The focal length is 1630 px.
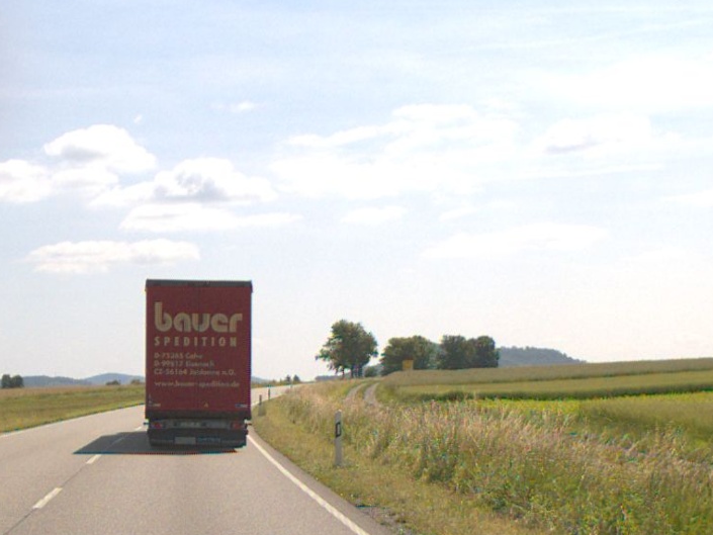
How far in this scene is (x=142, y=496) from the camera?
22.8m

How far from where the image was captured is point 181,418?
41.7 m

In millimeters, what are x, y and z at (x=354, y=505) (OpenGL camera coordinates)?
(-20, -3019, -21751)

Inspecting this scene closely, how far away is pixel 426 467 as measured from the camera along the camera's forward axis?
28.9 metres

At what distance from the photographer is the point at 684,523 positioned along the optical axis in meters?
14.8

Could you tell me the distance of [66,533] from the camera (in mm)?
16894

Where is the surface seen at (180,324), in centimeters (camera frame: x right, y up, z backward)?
(-413, -125, -3824)

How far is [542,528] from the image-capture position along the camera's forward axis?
1884 cm

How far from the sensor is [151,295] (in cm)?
3793

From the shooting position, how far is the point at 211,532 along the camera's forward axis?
17315 mm

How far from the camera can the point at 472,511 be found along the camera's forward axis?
67.8ft

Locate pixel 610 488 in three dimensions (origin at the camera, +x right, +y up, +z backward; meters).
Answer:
(2.88, -2.41, -18.82)
